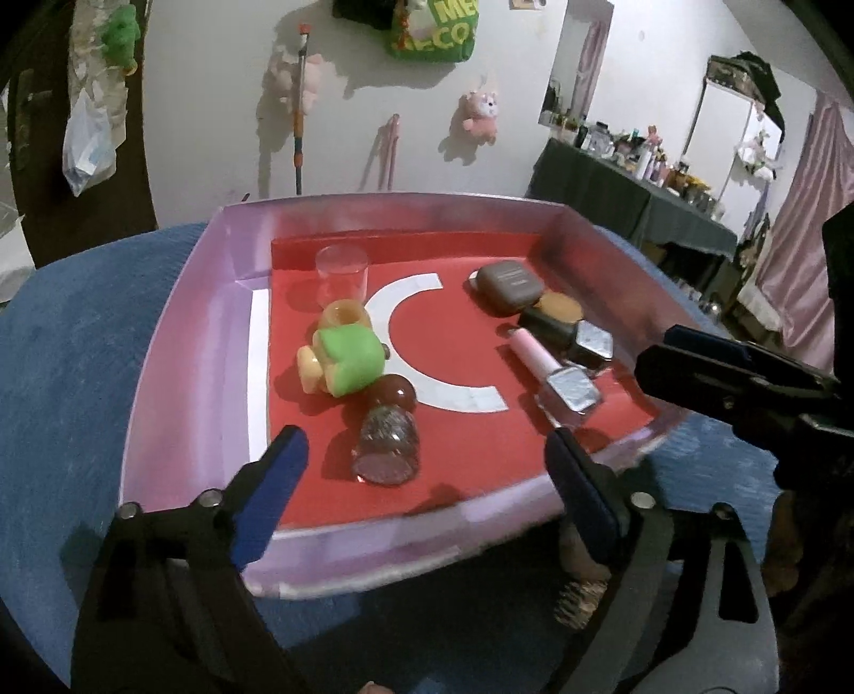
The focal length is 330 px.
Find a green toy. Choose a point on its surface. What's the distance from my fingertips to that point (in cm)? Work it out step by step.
Where the fingertips would meet: at (423, 427), depth: about 13.1 cm
Green toy: at (345, 357), depth: about 16.1 cm
Forward = object depth - fingertip depth = 16.1 - 13.1 = 3.0 cm
Right of the fingertips: about -3.8 cm
Down from the fingertips: about -2.7 cm
Distance = sqrt(forward^2 + right^2 + down^2) = sqrt(3.0^2 + (-3.8)^2 + (-2.7)^2) = 5.5 cm
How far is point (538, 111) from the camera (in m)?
1.21
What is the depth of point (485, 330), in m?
0.24
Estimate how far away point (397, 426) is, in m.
0.14
